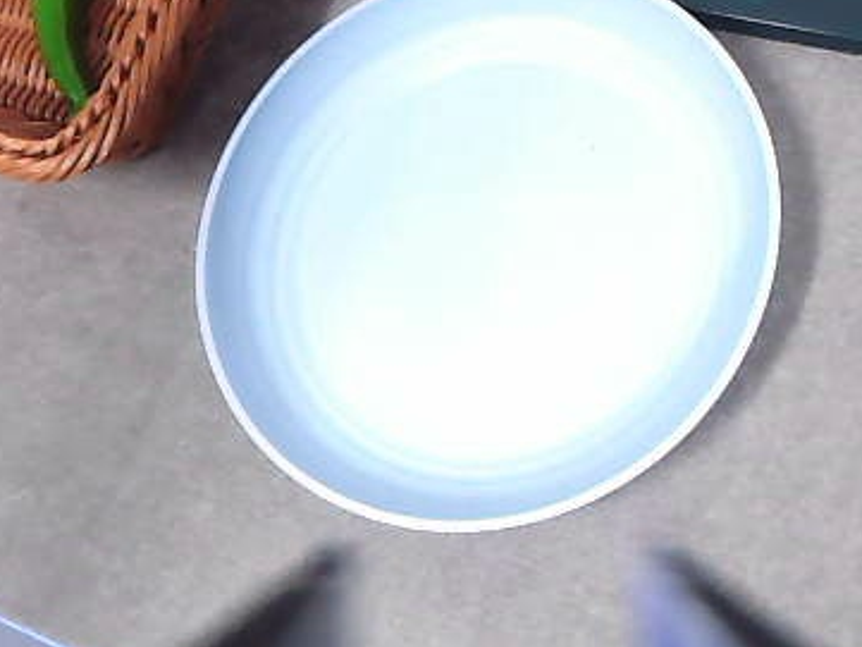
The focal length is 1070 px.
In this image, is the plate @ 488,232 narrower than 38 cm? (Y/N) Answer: Y
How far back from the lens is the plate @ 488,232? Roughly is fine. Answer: 38 cm
